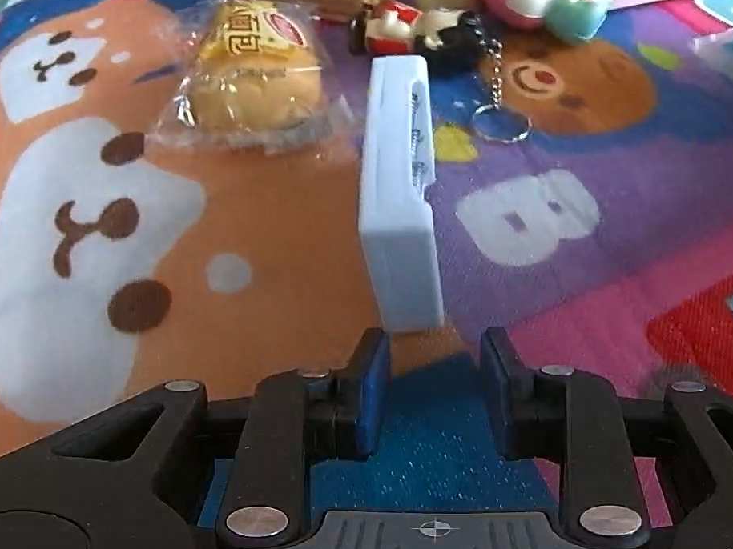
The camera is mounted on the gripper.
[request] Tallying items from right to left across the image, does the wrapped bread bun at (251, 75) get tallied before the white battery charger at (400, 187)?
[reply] no
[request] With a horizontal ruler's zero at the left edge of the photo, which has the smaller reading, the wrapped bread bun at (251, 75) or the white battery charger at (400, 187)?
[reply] the wrapped bread bun
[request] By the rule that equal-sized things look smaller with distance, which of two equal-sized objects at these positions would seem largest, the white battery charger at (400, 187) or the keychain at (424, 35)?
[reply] the white battery charger
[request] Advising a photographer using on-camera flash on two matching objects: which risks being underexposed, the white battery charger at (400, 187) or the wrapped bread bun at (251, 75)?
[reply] the wrapped bread bun
